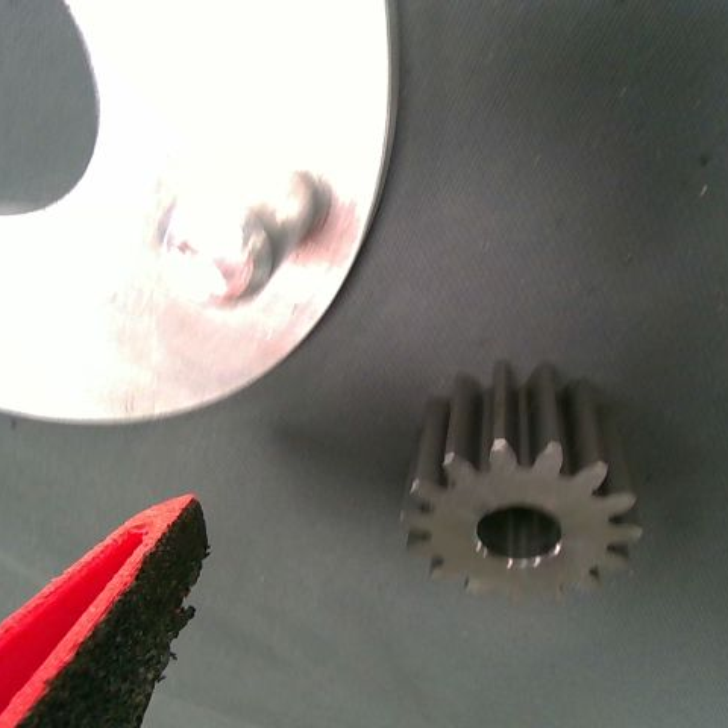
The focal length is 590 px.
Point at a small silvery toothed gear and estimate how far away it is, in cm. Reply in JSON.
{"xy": [519, 499], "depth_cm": 9.9}
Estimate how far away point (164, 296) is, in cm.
10.4
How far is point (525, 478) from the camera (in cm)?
9.6
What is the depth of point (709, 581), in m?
0.14
